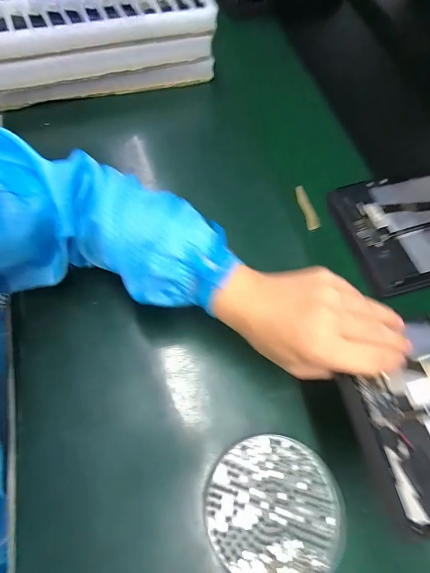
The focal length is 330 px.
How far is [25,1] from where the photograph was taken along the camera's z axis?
435mm

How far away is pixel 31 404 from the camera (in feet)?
1.070

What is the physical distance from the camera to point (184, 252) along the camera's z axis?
0.872 ft

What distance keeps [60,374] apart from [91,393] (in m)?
0.037

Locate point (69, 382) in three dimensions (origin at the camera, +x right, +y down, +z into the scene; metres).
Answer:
(-0.151, 0.100, 0.338)

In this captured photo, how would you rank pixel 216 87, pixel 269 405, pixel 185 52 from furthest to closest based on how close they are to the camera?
pixel 216 87 > pixel 185 52 > pixel 269 405

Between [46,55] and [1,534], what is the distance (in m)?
0.544

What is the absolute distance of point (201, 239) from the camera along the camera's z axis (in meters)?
0.276

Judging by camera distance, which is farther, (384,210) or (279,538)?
(384,210)

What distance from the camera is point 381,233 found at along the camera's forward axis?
1.320 feet

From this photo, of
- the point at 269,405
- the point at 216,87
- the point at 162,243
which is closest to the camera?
the point at 162,243

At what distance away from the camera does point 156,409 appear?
33.0 centimetres

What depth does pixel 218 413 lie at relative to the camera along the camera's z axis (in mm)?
329

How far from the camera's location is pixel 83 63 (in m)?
0.450

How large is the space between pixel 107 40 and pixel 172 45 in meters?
0.090

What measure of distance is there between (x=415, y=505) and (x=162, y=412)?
217mm

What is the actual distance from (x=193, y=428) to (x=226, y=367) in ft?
0.219

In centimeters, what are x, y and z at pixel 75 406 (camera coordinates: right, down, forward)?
(-14.3, 12.3, 33.4)

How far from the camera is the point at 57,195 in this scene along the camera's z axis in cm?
26.2

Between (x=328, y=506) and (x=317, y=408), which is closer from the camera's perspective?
(x=328, y=506)

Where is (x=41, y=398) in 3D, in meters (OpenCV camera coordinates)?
(-0.175, 0.113, 0.330)

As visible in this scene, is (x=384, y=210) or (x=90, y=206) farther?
(x=384, y=210)

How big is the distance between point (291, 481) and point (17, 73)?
0.590 meters
